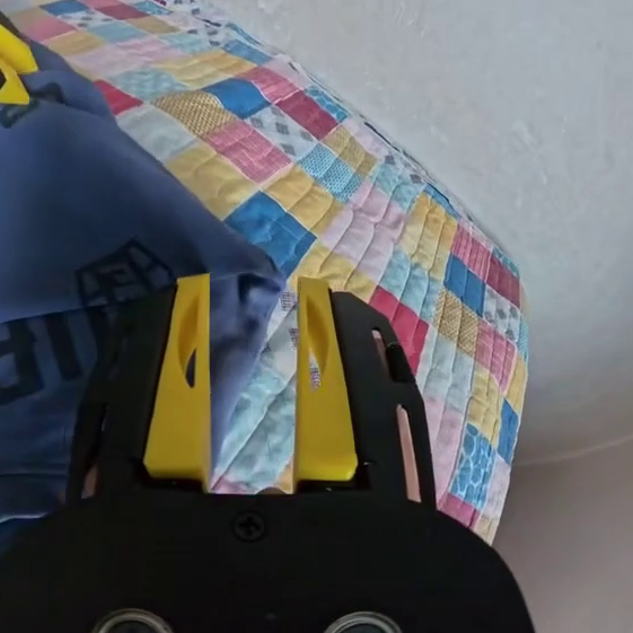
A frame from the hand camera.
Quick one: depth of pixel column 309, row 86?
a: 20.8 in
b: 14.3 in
b: 14.3 in

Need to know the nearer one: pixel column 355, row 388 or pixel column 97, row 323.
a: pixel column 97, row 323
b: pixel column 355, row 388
b: pixel column 355, row 388

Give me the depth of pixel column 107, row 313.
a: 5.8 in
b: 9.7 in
a: 5.8 in

